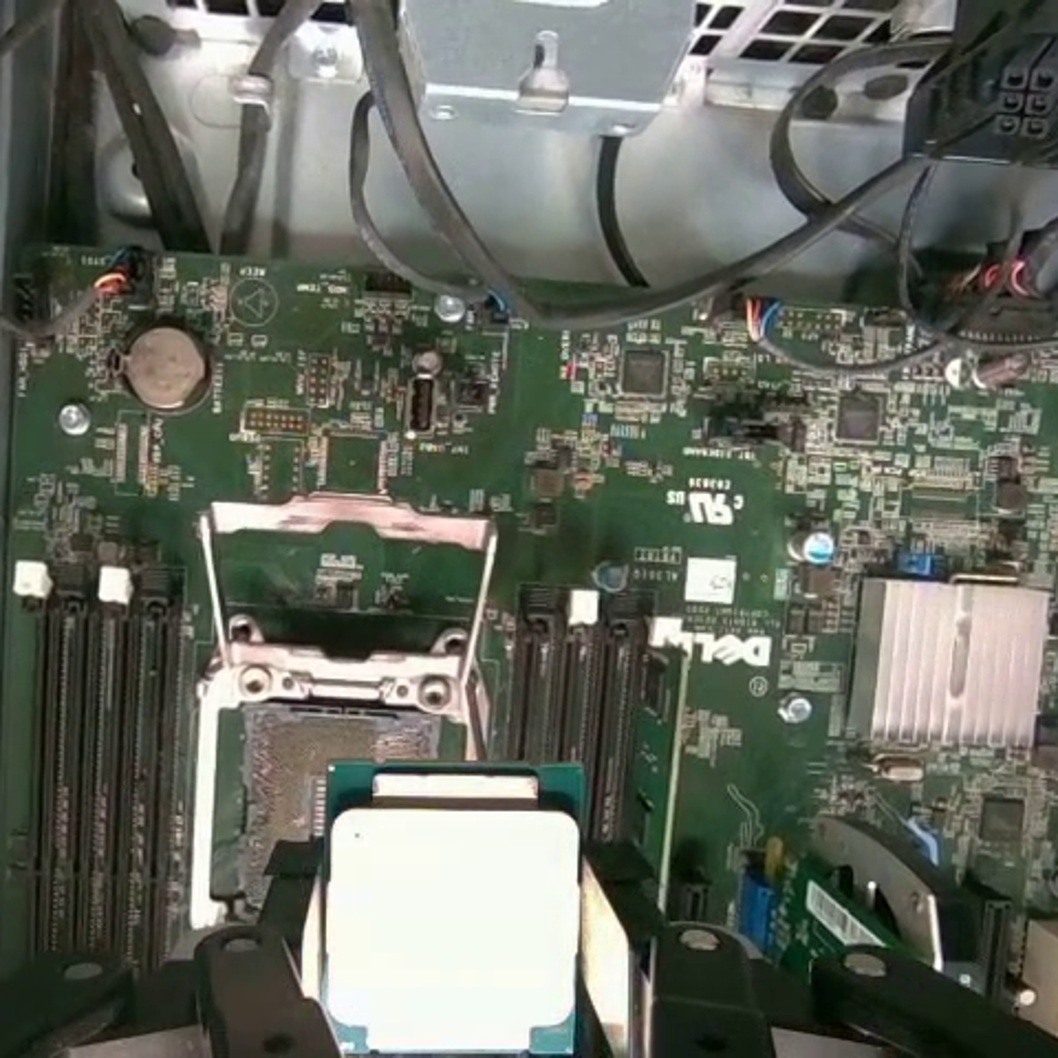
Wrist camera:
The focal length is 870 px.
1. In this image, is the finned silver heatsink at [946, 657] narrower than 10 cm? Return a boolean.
True
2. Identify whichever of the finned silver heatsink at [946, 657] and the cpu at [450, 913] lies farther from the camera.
The finned silver heatsink.
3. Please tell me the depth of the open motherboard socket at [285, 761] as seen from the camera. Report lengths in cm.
About 23.1 cm.
